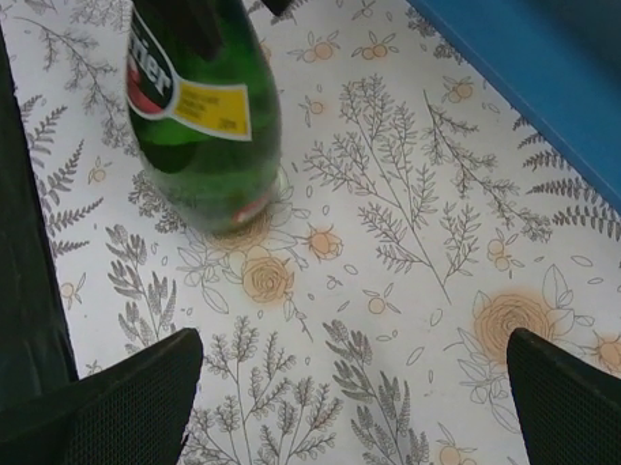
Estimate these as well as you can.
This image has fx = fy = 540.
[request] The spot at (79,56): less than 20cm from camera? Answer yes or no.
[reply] no
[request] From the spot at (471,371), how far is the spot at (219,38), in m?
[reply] I'd say 0.208m.
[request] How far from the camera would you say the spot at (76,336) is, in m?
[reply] About 0.308m.
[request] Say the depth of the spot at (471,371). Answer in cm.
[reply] 27.8cm, roughly.
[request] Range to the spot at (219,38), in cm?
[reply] Roughly 16.5cm.
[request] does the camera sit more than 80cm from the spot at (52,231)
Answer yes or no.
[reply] no
